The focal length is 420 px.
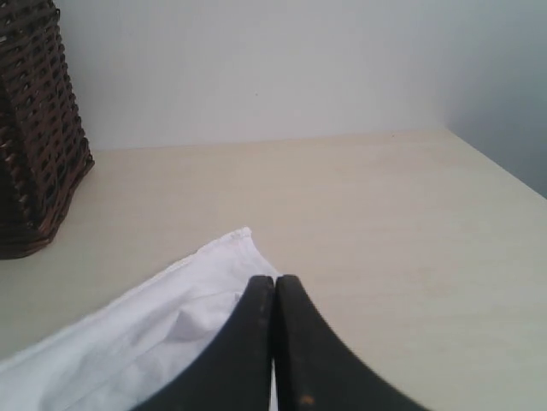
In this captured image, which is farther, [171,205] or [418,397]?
[171,205]

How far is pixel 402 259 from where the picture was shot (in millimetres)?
427

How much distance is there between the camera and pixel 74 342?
1.070 feet

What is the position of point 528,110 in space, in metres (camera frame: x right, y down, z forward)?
(0.427, -0.131, 0.710)

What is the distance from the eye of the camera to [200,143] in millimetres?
653

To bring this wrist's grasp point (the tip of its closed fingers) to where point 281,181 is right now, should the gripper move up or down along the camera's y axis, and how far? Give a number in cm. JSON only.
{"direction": "up", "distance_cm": 4.2}

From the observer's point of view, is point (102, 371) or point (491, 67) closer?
point (102, 371)

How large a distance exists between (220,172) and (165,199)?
0.302 feet

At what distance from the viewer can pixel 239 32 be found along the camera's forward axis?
0.564 metres

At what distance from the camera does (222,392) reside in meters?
0.064

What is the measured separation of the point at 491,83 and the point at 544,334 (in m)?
0.446

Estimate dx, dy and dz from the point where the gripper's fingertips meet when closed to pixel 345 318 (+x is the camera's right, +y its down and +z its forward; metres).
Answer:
(0.063, 0.077, 0.240)

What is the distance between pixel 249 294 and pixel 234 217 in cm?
38.7

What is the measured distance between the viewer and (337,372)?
7.1 centimetres

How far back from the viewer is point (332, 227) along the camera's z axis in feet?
1.555

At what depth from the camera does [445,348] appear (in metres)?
0.335

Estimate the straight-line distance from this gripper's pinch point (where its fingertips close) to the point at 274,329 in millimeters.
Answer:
21

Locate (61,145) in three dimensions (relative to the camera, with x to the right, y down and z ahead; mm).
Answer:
(-232, -48, 469)

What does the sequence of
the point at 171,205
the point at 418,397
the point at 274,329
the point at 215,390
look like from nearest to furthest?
the point at 215,390 < the point at 274,329 < the point at 418,397 < the point at 171,205

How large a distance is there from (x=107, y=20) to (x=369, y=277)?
0.438 m

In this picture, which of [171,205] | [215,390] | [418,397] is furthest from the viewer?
[171,205]

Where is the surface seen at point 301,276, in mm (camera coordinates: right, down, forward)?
(28, 82, 402)

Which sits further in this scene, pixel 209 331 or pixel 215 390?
pixel 209 331

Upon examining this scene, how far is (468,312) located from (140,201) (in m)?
0.373

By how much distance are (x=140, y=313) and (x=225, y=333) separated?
11.75 inches

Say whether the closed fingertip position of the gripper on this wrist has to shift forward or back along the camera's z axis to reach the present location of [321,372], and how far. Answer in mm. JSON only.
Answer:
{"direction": "back", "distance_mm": 49}

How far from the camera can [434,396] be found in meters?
0.299
